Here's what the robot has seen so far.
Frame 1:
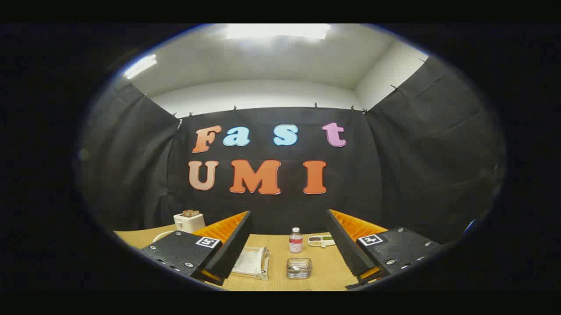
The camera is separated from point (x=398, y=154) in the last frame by 0.800 m.
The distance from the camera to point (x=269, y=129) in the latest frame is 1.117 m.
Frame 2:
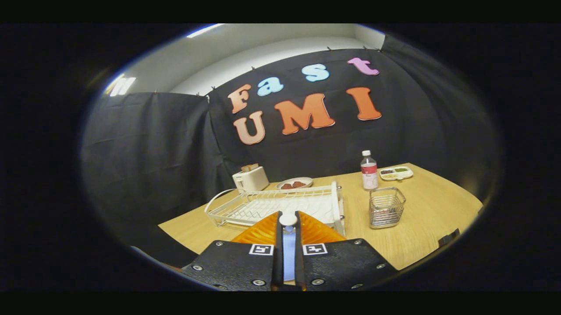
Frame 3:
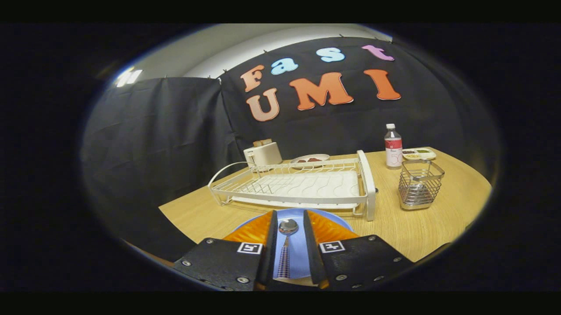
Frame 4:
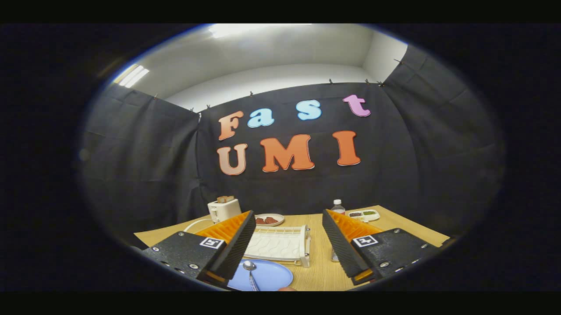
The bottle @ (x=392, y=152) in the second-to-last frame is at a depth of 0.372 m.
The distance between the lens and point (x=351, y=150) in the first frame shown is 1.055 m.
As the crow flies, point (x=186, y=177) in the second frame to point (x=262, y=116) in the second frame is 0.790 m.
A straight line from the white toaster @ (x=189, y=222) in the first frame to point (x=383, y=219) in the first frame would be 1.278 m long.
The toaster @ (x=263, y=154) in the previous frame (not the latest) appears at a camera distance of 0.680 m.
